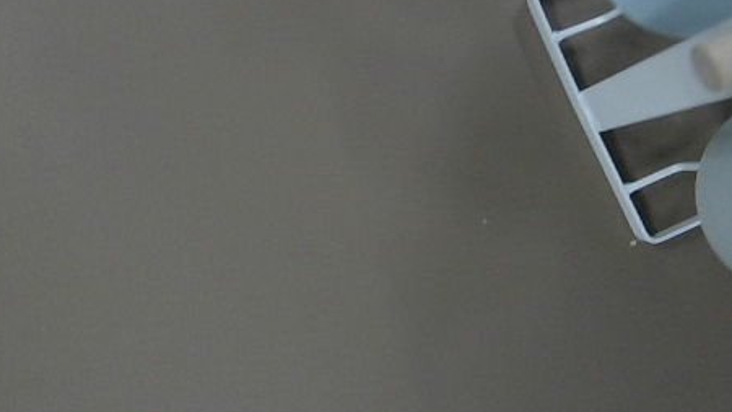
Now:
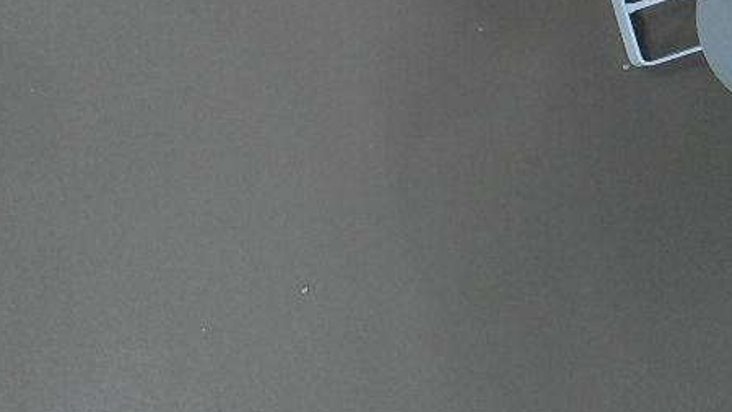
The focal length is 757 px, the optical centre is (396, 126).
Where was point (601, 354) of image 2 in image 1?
out of view
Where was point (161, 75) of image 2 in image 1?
[177, 308]
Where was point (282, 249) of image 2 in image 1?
out of view
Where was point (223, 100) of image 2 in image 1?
[240, 325]
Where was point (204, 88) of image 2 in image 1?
[220, 316]
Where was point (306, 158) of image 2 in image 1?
[329, 375]
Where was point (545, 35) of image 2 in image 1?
[550, 222]
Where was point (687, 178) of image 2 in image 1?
[712, 348]
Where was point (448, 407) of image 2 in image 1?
out of view
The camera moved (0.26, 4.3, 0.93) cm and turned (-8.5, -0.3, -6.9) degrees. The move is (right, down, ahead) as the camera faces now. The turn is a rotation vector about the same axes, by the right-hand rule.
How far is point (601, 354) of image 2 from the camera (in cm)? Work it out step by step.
Same point in image 1: out of view, so can't triangulate
Estimated depth ≈ 35.7 cm
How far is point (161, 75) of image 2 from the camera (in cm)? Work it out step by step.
Same point in image 1: (177, 308)
Lens distortion: small
Corrected for the turn = (177, 308) rotated by (8.5, 0.3, 6.9) degrees = (173, 166)
Disparity in y = 166 − 75 = 91 px
Pixels from centre = 166 − 126 = 40 px
Depth = (focal length × move down − pixels from centre × move ahead) ÷ disparity = (757 × 4.3 − 40 × 0.93) ÷ 91 = (3255.1 − 37.2) ÷ 91 = 3217.9 ÷ 91 = 35.4 cm
